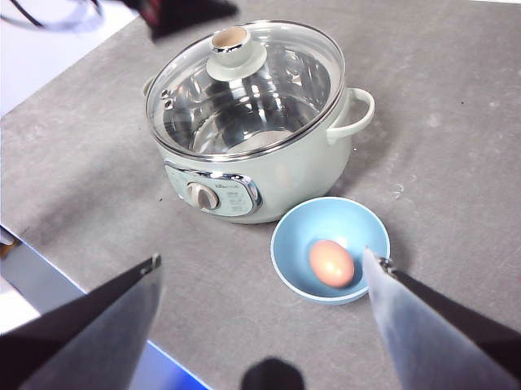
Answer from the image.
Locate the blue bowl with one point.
(x=293, y=236)
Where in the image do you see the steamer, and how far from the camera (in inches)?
(x=285, y=174), 15.3 in
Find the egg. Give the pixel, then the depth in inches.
(x=331, y=263), 14.9 in
